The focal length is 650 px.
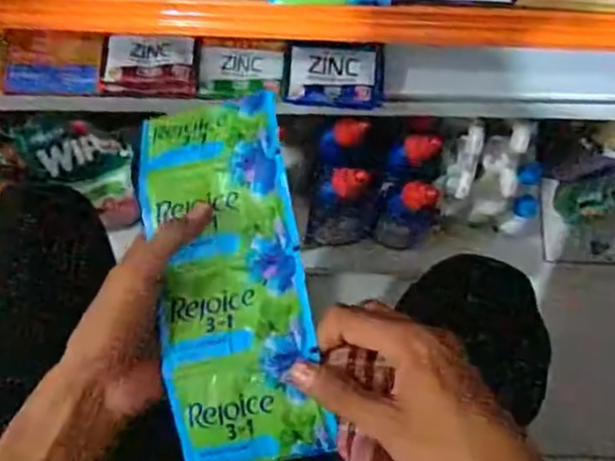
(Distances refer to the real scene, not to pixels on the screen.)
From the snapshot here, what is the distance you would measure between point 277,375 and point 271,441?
4.0 cm

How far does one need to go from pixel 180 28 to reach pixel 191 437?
1.155 feet

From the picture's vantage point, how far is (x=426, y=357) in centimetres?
35.8

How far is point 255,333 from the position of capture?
38.5cm

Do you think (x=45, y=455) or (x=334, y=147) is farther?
(x=334, y=147)

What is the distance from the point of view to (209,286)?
1.319 ft

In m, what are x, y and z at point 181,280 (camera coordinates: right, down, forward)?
(-0.077, 0.031, 0.398)

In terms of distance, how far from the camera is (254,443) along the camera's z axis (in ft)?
1.256

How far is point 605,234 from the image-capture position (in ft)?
3.226

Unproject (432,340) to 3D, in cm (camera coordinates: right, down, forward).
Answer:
(6.8, 6.0, 35.9)

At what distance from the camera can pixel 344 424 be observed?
36.8 centimetres

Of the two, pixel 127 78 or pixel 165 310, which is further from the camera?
pixel 127 78

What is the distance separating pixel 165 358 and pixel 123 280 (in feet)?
0.174

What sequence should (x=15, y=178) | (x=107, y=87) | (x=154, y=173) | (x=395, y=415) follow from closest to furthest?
1. (x=395, y=415)
2. (x=154, y=173)
3. (x=107, y=87)
4. (x=15, y=178)

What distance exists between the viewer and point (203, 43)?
25.46 inches

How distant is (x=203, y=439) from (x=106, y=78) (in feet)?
1.256

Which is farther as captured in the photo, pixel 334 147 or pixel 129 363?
pixel 334 147

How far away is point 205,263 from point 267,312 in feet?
0.169

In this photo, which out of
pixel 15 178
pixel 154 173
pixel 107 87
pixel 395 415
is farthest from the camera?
pixel 15 178

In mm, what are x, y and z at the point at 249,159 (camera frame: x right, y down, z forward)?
(-37, -45, 415)

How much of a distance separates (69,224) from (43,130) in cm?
12.1

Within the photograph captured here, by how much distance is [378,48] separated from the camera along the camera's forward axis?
2.124 ft

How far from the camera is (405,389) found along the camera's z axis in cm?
36.0
